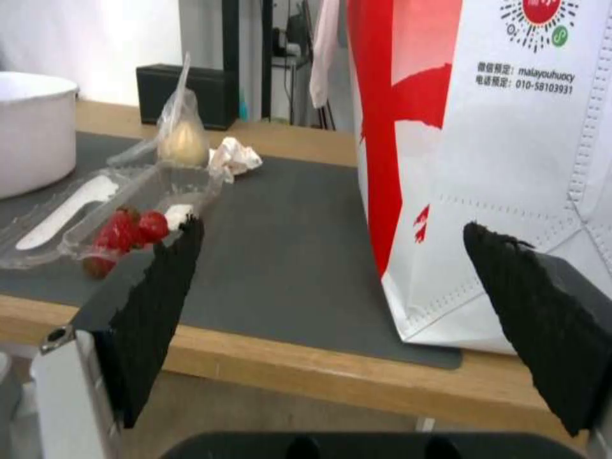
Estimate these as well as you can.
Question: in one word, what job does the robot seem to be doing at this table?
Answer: cleaning

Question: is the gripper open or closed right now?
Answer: it's wide open

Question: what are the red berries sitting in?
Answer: they're in a clear plastic container.

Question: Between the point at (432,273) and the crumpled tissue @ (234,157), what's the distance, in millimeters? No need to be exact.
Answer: 355 mm

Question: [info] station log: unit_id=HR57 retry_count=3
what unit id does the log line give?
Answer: the unit id is HR57.

